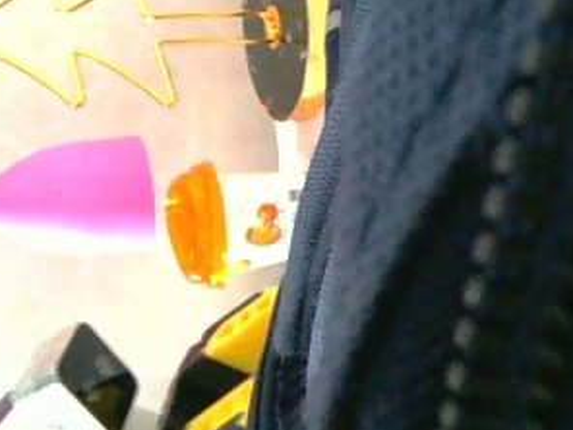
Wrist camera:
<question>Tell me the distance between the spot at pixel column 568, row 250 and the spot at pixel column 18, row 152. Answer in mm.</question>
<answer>698</answer>
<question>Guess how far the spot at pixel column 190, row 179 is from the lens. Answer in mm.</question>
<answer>590</answer>
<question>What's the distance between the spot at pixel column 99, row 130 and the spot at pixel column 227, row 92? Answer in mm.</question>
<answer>125</answer>
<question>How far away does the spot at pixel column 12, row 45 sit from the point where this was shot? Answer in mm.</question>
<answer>695</answer>
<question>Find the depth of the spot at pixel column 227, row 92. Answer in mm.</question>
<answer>760</answer>
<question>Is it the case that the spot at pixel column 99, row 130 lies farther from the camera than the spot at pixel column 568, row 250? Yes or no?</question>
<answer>Yes</answer>
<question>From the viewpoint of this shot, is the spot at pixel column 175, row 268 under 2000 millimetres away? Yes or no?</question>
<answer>Yes</answer>
